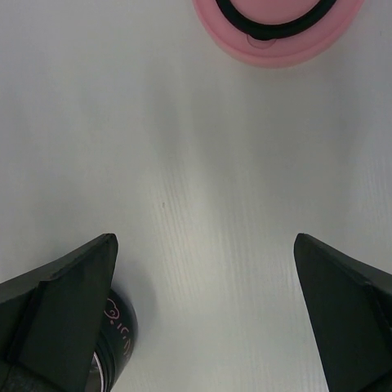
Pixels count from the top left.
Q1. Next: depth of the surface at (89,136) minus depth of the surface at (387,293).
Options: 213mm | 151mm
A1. 213mm

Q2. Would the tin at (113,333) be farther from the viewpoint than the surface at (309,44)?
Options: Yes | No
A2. Yes

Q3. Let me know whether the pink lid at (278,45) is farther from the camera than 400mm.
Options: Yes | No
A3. No

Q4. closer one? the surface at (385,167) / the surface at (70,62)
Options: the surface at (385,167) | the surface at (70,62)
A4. the surface at (385,167)

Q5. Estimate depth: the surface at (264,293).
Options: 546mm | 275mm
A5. 275mm

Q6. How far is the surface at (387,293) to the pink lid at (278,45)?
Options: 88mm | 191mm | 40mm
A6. 191mm

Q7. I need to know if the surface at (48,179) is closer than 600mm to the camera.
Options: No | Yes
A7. Yes

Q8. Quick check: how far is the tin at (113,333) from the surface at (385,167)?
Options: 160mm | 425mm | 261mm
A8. 261mm

